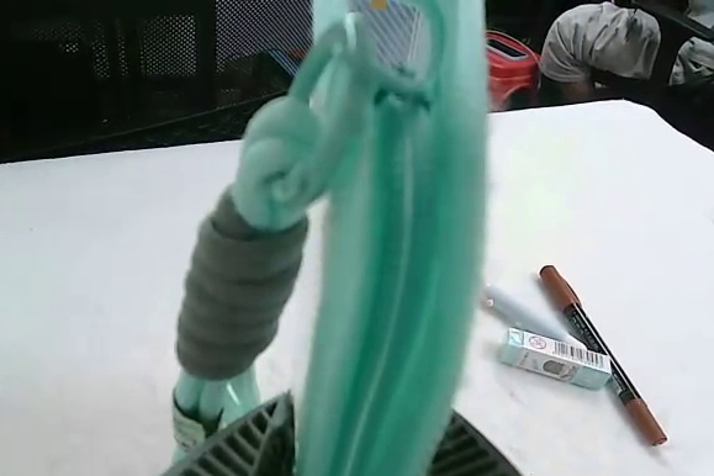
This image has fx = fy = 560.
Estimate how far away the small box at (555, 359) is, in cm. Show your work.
Physical span: about 6.1 cm
Opposite edges: (503, 343), (609, 376)
Span in pixels = sqrt((609 - 503)^2 + (376 - 343)^2) = 111 px
Distance = focal length * physical span / span in pixels = 560 * 6.1 / 111 = 30.8 cm
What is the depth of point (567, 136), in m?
0.55
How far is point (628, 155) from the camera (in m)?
0.53
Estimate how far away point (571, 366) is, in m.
0.32
